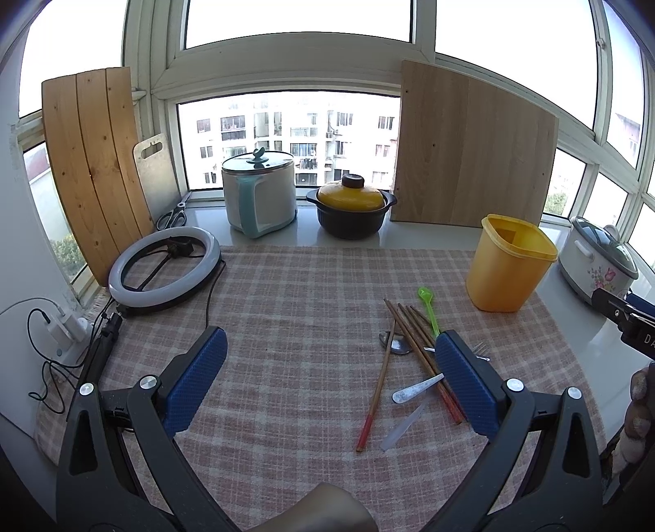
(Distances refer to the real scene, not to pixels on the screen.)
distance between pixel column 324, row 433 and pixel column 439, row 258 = 40.6 centimetres
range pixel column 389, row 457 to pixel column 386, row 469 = 1.5 centimetres
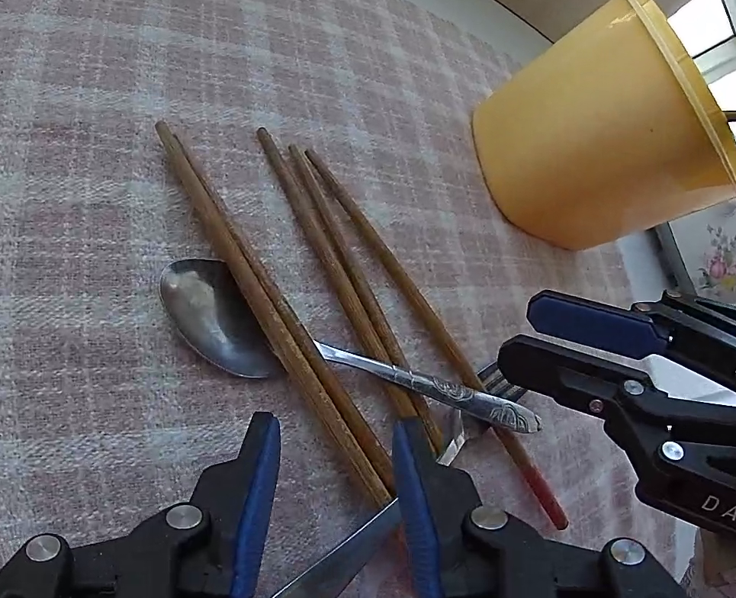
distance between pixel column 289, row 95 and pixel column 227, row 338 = 11.5 centimetres
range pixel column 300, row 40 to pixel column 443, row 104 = 10.0 centimetres
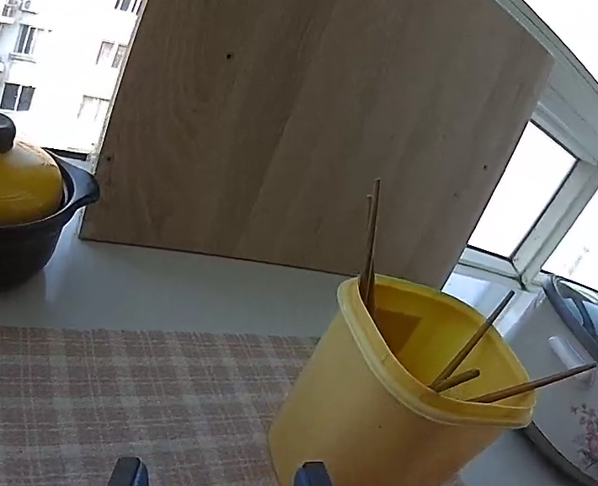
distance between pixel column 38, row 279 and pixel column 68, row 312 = 4.6 centimetres
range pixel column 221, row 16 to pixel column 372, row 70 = 17.9 centimetres
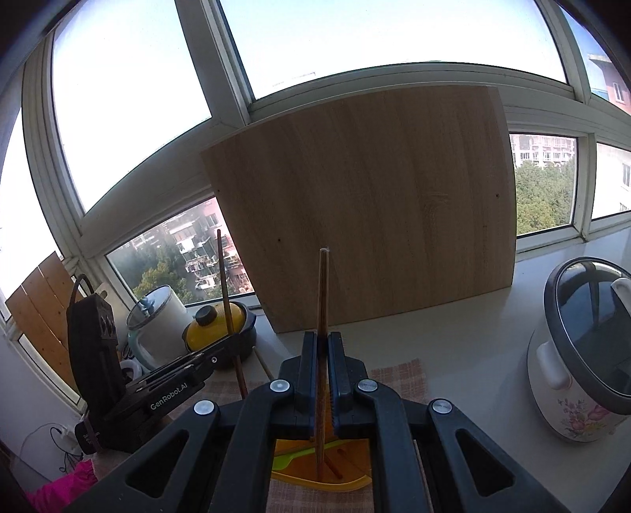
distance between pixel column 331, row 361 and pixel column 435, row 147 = 37.2 centimetres
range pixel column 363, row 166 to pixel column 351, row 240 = 12.8 centimetres
